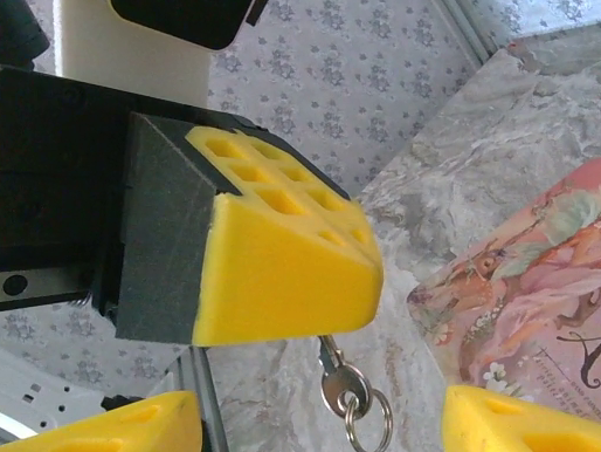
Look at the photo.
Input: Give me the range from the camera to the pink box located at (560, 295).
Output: Around 26 centimetres
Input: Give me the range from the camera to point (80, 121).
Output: Around 12 centimetres
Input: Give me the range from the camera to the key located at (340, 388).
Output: Around 11 centimetres
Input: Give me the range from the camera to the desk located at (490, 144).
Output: Around 58 centimetres
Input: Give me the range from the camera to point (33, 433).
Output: Around 40 centimetres
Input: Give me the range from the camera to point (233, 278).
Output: Around 10 centimetres
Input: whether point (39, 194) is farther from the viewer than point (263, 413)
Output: Nope
